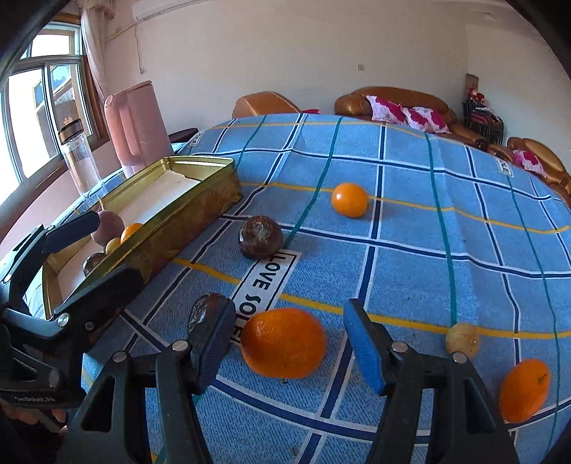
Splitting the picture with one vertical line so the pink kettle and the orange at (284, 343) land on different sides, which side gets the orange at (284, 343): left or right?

right

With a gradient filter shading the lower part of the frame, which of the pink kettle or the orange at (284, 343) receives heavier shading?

the orange

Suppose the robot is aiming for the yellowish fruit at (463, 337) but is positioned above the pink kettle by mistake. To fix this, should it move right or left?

right

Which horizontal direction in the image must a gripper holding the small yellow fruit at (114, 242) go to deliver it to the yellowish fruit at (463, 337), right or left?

right

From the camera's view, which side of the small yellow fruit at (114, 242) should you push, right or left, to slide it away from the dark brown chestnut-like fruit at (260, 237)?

right

